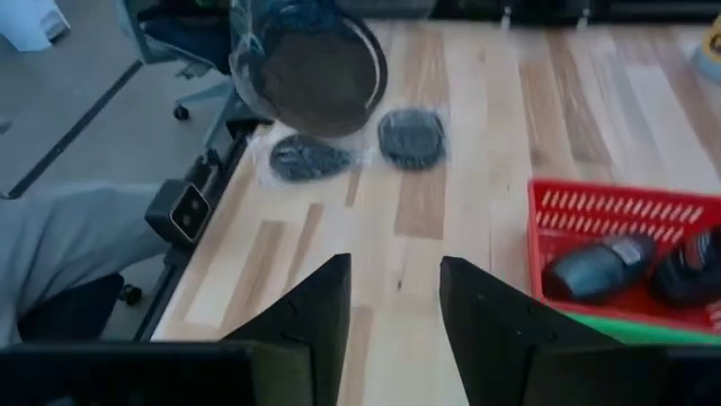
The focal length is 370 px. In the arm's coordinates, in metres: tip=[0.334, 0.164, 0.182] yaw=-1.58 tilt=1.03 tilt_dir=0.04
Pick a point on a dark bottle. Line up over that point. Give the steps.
Dark bottle: pixel (604, 266)
Spot straight below the gripper: (396, 400)
Offset right in the picture ≈ 0.158 m
Offset up in the picture ≈ 0.078 m
Picture right, in the arm's axes = (cos(yaw), sin(yaw)) = (cos(-1.58), sin(-1.58)) = (-0.009, -1.000)
Picture up, in the arm's axes = (-sin(yaw), cos(yaw)) = (1.000, -0.009)
Move = offset right × picture right + offset up × picture up = 0.158 × (-0.009, -1.000) + 0.078 × (1.000, -0.009) = (0.077, -0.159) m
New position = tip + move = (0.334, 0.164) + (0.077, -0.159) = (0.411, 0.005) m
Distance to move = √(0.077² + (-0.159)²) = 0.177 m
Lined up to begin with (within 0.02 m)? 0.177 ≥ 0.02, so no
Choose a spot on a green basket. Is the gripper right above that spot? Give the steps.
Green basket: pixel (632, 333)
Spot straight below the gripper: (396, 400)
Offset right in the picture ≈ 0.150 m
Offset up in the picture ≈ 0.025 m
Picture right, in the arm's axes = (cos(yaw), sin(yaw)) = (cos(-1.58), sin(-1.58)) = (-0.009, -1.000)
Picture up, in the arm's axes = (-sin(yaw), cos(yaw)) = (1.000, -0.009)
Move = offset right × picture right + offset up × picture up = 0.150 × (-0.009, -1.000) + 0.025 × (1.000, -0.009) = (0.024, -0.150) m
New position = tip + move = (0.334, 0.164) + (0.024, -0.150) = (0.358, 0.014) m
Distance to move = √(0.024² + (-0.150)²) = 0.152 m
Lined up (within 0.02 m)? 0.152 ≥ 0.02, so no
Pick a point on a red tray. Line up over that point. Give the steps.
Red tray: pixel (579, 212)
Spot straight below the gripper: (396, 400)
Offset right in the picture ≈ 0.166 m
Offset up in the picture ≈ 0.138 m
Picture right, in the arm's axes = (cos(yaw), sin(yaw)) = (cos(-1.58), sin(-1.58)) = (-0.009, -1.000)
Picture up, in the arm's axes = (-sin(yaw), cos(yaw)) = (1.000, -0.009)
Move = offset right × picture right + offset up × picture up = 0.166 × (-0.009, -1.000) + 0.138 × (1.000, -0.009) = (0.137, -0.167) m
New position = tip + move = (0.334, 0.164) + (0.137, -0.167) = (0.471, -0.003) m
Distance to move = √(0.137² + (-0.167)²) = 0.216 m
Lined up to begin with (within 0.02 m)? 0.216 ≥ 0.02, so no
